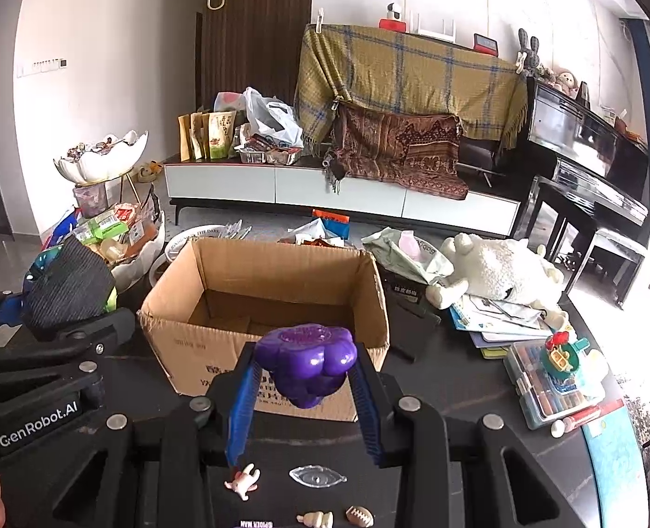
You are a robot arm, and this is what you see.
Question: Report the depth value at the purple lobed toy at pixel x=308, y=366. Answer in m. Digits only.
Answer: 0.093

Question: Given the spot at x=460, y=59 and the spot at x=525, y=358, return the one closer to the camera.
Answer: spot at x=525, y=358

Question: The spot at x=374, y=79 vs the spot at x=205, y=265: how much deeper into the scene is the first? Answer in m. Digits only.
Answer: 0.873

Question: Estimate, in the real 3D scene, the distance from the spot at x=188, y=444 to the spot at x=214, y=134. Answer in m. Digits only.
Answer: 1.580

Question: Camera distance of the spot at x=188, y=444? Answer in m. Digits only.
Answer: 0.052

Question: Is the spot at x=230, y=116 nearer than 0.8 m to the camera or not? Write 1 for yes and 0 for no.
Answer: 0

